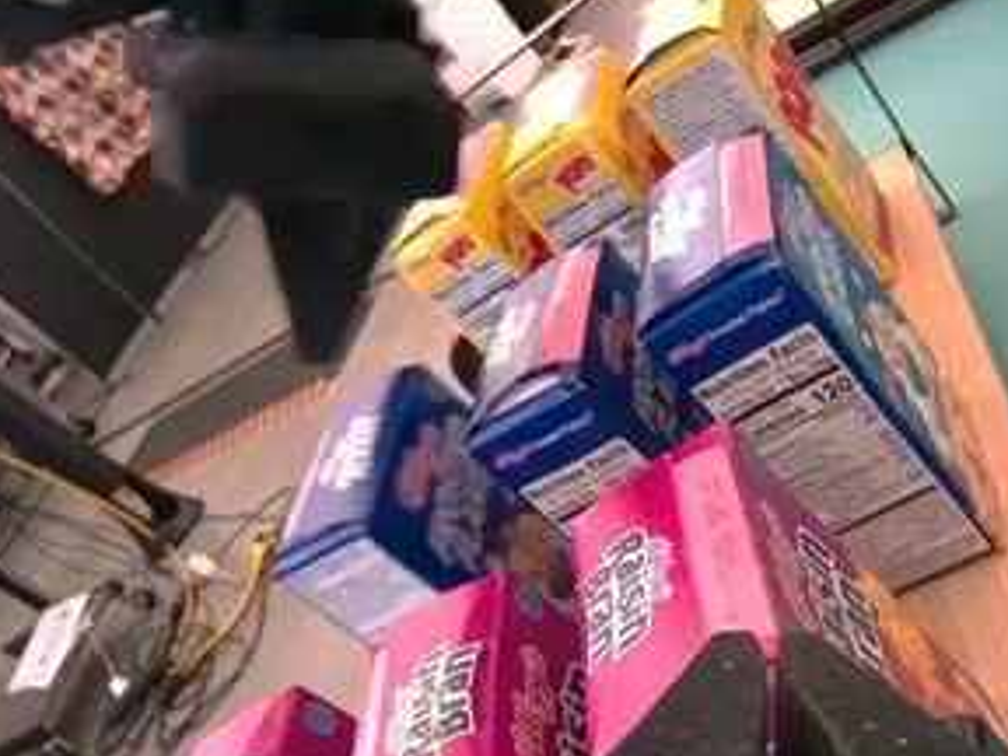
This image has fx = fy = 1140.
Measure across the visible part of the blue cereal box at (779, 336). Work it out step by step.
Actual size ≈ 13.5 cm
Edge pixels: (663, 181), (951, 565)
Size in pixels = √((951 - 663)² + (565 - 181)²) = 480 px
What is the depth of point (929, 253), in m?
0.441
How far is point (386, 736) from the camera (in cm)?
23.4
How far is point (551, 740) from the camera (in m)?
0.234
